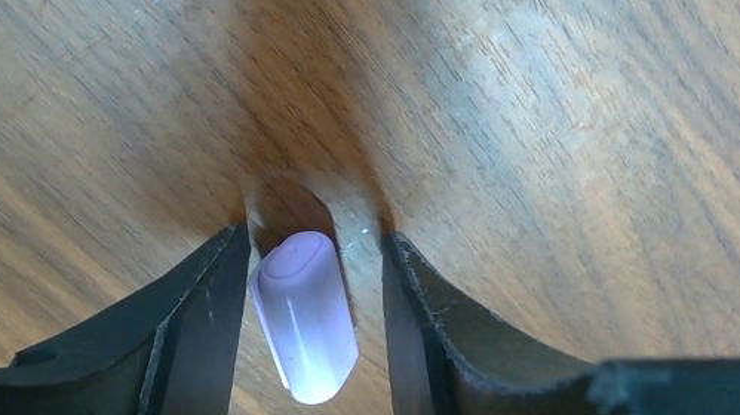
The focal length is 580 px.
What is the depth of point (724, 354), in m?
0.175
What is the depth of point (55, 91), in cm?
13.0
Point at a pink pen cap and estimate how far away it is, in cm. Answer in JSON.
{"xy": [297, 286], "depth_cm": 13.2}
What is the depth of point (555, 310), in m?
0.164
